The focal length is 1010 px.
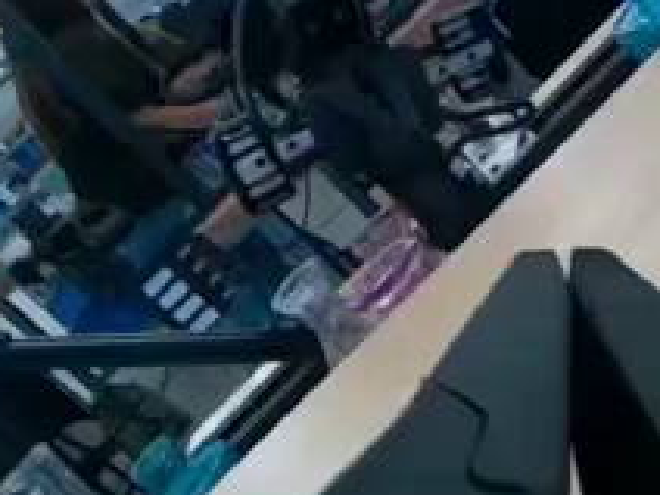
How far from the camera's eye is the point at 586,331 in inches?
3.32

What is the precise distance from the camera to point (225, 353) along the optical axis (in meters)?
0.804

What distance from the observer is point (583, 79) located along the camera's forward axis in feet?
2.564

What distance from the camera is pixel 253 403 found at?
2.807ft

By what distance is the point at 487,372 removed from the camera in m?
0.077
